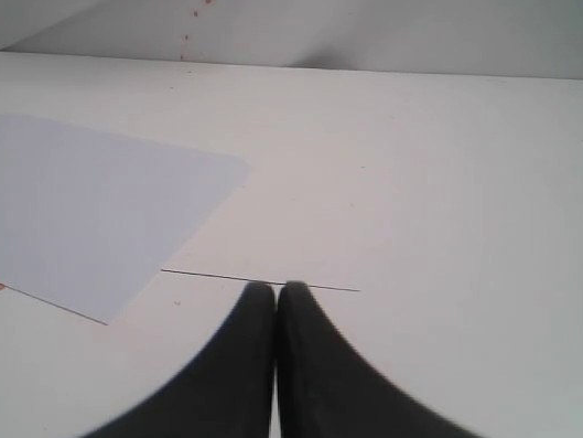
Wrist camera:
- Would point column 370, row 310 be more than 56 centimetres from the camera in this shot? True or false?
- false
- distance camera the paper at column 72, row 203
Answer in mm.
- 447 millimetres
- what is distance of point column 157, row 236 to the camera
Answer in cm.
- 41.3 centimetres
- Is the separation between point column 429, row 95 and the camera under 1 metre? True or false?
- true
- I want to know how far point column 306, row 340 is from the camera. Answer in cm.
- 9.0 centimetres
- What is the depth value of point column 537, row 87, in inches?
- 25.1 inches
